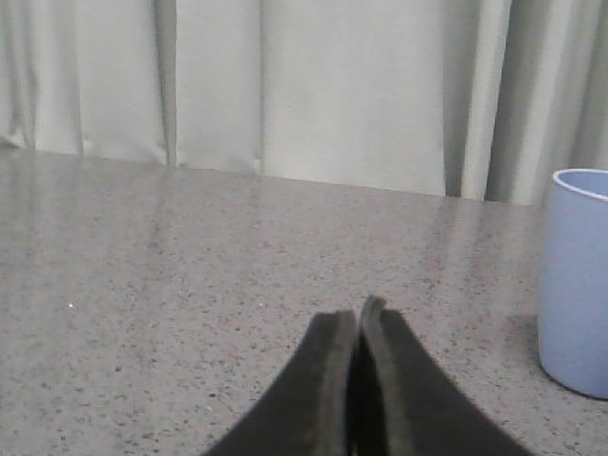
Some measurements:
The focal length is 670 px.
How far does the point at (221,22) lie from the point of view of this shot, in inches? Around 24.8in.
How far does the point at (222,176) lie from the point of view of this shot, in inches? Around 26.6in.
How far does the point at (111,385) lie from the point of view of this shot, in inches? Around 12.2in.
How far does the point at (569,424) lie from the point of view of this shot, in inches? Around 12.1in.
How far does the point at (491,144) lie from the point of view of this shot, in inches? Around 26.9in.
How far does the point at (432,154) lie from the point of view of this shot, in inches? Around 26.6in.
